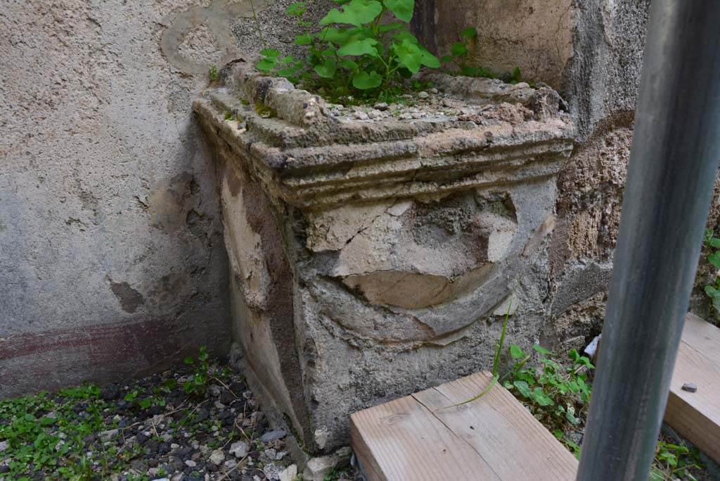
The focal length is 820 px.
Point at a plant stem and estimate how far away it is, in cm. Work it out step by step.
Location: (501, 340)
Edge pixels: (493, 376), (511, 297)
Size in pixels = sqrt((511 - 493)^2 + (376 - 297)^2) = 81 px
Real size: about 14.0 cm
Depth = focal length * real size / size in pixels = 820 * 14.0 / 81 = 141.7 cm
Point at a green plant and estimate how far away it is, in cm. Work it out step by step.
Location: (551, 387)
Edge pixels: (510, 353), (583, 410)
Size in pixels = sqrt((583 - 510)^2 + (410 - 353)^2) = 93 px
Real size: about 16.5 cm
Depth = focal length * real size / size in pixels = 820 * 16.5 / 93 = 145.5 cm
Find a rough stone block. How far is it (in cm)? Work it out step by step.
Location: (379, 240)
Edge pixels: (235, 318), (571, 133)
Size in pixels = sqrt((571 - 235)^2 + (318 - 133)^2) = 384 px
Real size: about 61.3 cm
Depth = focal length * real size / size in pixels = 820 * 61.3 / 384 = 130.9 cm
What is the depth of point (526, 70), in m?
1.42
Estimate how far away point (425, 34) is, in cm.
164.5
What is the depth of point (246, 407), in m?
1.59
